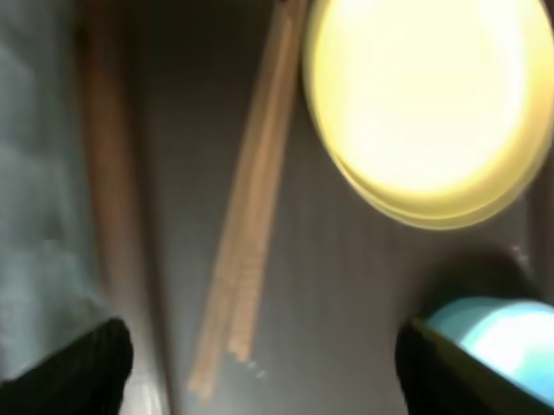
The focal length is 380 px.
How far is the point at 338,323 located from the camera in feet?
0.845

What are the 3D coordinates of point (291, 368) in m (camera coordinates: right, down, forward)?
(0.009, 0.107, 0.250)

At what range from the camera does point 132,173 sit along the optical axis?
211 millimetres

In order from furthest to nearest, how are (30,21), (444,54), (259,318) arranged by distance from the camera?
(444,54), (259,318), (30,21)

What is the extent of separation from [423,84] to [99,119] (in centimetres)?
21.0

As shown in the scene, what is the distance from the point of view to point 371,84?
0.824 ft

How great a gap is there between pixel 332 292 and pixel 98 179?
16.3 centimetres

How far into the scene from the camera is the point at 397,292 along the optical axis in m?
0.269

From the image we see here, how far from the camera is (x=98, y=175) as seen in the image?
0.205 m

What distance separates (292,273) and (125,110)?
0.143m

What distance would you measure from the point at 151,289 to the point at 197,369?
0.194 feet

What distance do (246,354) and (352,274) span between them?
88mm

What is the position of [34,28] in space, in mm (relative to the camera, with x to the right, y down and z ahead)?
(-129, -95, 191)

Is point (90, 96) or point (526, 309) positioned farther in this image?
point (526, 309)

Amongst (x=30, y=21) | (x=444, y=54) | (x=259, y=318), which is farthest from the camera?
(x=444, y=54)

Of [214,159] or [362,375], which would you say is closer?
[214,159]

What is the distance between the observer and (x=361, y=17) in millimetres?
246

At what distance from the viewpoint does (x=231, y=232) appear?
0.762 feet

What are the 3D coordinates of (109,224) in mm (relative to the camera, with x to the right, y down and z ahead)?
(-96, 10, 208)

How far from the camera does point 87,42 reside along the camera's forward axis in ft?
0.658

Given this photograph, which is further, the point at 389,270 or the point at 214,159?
the point at 389,270

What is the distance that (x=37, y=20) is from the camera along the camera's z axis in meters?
0.191

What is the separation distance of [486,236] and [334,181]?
0.427 feet
